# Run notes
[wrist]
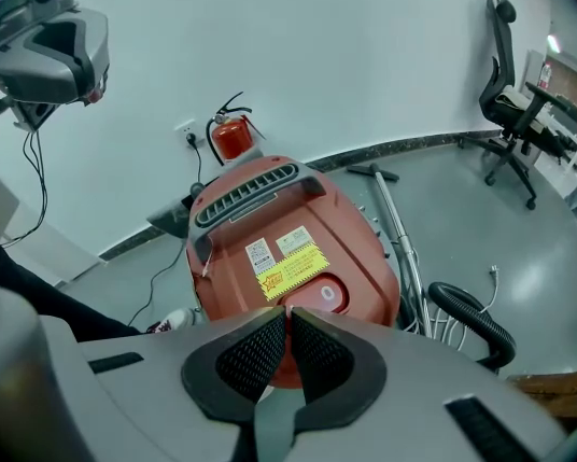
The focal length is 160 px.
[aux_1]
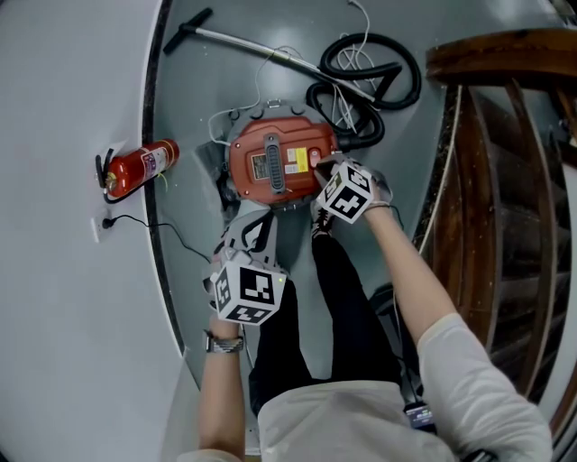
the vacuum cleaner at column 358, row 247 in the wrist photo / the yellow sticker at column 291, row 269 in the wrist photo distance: 2.5 inches
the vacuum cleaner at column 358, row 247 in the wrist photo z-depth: 5.6 inches
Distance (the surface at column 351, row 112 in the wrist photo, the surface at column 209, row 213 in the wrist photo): 29.8 inches
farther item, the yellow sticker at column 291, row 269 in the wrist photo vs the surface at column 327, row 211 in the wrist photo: The surface at column 327, row 211 in the wrist photo
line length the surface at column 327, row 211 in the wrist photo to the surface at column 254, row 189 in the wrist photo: 3.0 inches
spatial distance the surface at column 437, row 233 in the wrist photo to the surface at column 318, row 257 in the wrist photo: 27.2 inches
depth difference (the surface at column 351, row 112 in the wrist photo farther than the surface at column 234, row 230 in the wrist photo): 16.5 inches
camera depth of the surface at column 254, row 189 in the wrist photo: 5.8 inches
